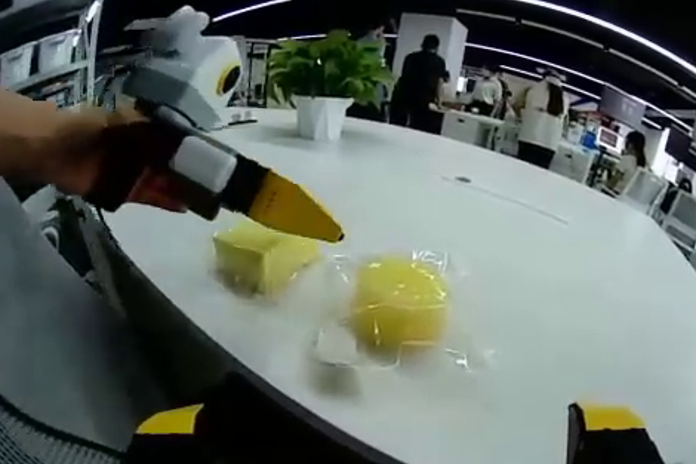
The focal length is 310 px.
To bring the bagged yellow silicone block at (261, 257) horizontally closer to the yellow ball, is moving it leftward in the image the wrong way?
yes
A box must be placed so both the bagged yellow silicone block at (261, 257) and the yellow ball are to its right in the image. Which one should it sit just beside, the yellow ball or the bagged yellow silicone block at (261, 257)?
the bagged yellow silicone block
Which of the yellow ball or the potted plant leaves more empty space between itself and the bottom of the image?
the potted plant
